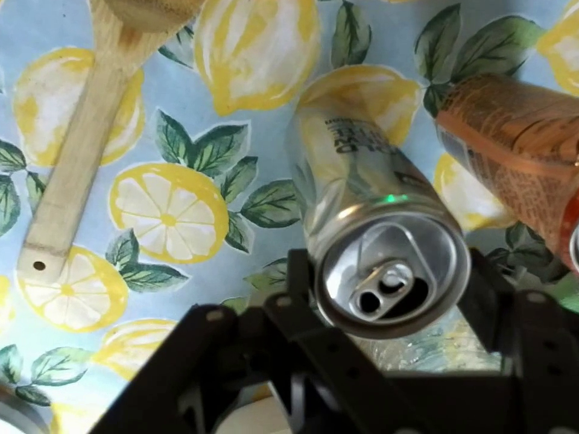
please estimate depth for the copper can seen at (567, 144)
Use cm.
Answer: 16.4 centimeters.
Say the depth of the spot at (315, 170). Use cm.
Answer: 19.4 centimeters.
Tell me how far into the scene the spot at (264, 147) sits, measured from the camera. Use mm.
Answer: 283 millimeters.
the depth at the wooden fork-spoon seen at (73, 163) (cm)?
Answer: 27.6 centimeters.
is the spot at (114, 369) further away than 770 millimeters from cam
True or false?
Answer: False.
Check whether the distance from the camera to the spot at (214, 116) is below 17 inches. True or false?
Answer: True.
